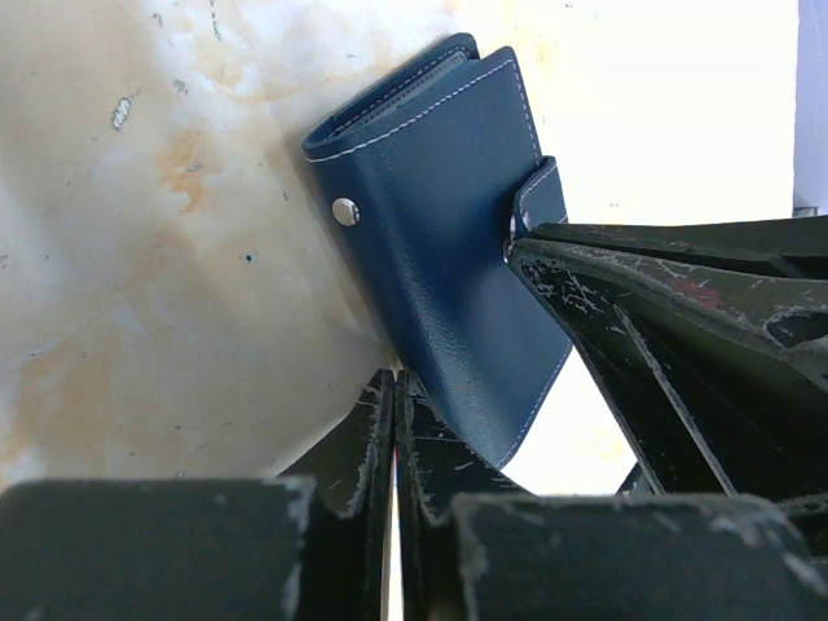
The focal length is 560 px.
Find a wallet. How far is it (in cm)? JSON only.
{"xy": [435, 174], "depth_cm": 14.0}
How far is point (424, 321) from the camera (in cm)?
14.3
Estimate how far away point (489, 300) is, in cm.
16.1
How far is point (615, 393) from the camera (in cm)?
14.2
